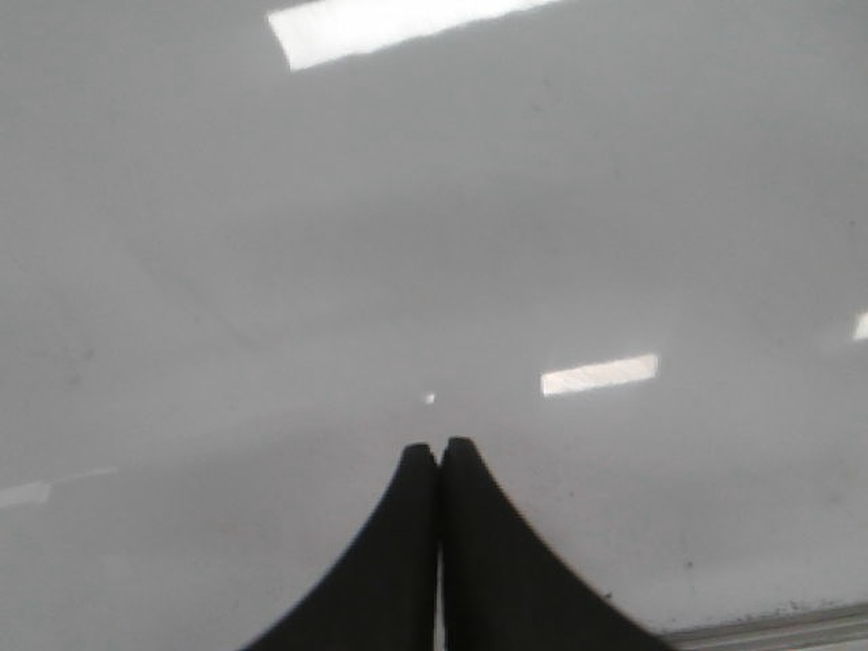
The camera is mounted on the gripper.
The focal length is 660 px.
the grey metal rail @ x=773, y=628 relative to gripper ... 3.5 inches right, then 2.8 inches down, then 1.5 inches forward.
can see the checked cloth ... False.
